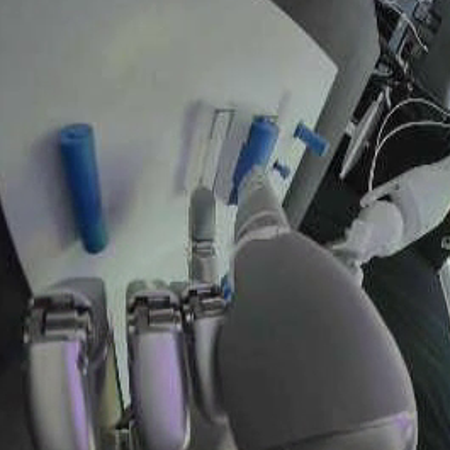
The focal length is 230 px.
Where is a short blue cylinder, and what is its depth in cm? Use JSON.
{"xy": [77, 143], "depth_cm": 6.5}
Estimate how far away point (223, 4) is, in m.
0.096
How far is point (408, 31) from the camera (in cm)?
85.9
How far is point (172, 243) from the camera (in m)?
0.184
